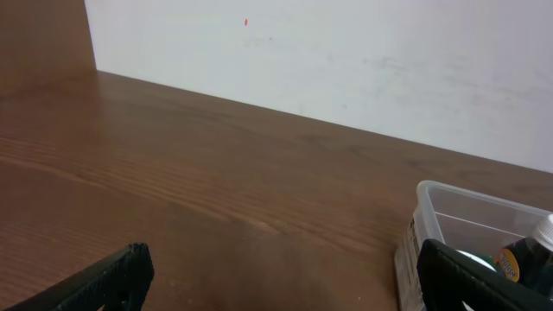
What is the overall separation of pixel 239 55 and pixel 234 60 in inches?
0.63

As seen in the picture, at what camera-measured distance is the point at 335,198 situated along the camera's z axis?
1.299 feet

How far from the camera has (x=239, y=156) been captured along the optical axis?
1.461 ft

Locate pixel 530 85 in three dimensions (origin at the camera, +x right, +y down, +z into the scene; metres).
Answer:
(0.455, -0.129, 0.501)

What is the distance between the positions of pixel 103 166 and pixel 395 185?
1.413ft

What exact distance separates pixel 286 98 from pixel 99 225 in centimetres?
42.1

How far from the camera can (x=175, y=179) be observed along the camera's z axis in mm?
377

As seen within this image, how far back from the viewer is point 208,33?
57.1 centimetres

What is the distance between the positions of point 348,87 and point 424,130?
18.1 cm

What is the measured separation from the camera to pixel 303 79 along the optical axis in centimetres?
57.7

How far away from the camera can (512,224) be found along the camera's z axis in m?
0.282

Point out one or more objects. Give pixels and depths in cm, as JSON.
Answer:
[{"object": "white wall", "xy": [346, 60], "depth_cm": 54.3}]

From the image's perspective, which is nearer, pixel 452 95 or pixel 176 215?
pixel 176 215

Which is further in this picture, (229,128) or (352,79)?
(352,79)

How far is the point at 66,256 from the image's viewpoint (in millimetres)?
259

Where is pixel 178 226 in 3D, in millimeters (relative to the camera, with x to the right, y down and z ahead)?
(-110, 78, 309)

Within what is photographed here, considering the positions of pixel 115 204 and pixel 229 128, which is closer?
pixel 115 204

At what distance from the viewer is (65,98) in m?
0.521
